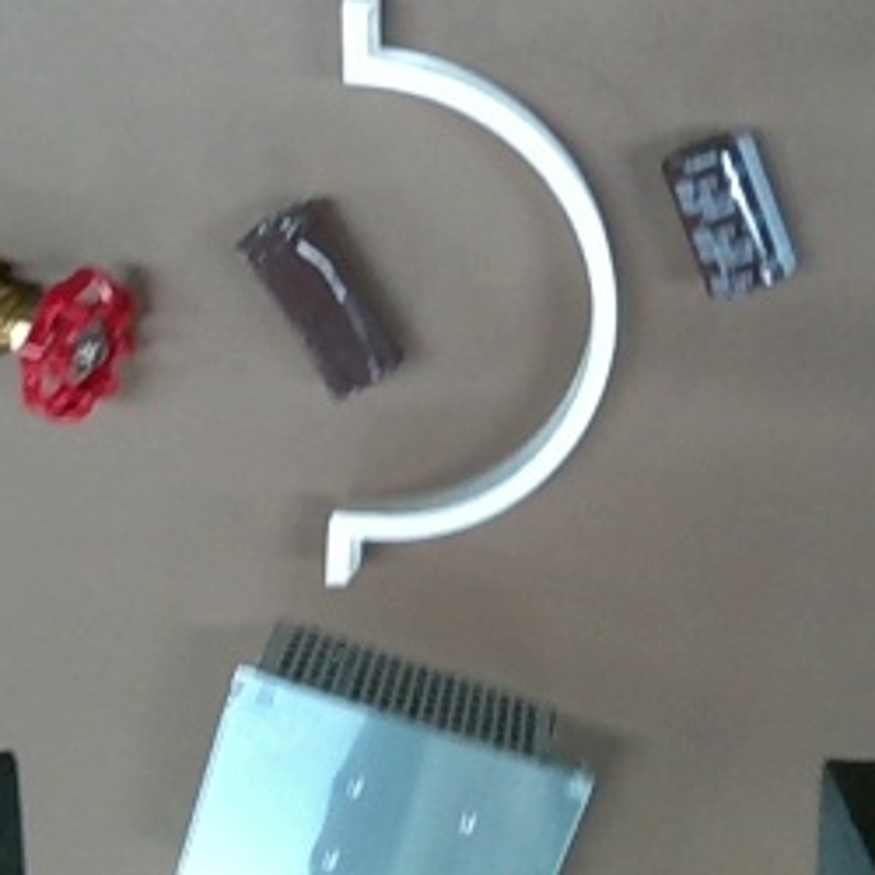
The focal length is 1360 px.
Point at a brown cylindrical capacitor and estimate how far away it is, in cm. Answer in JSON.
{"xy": [323, 302], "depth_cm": 43.8}
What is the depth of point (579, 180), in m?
0.435
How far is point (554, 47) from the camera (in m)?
0.435
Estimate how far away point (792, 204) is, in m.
0.445
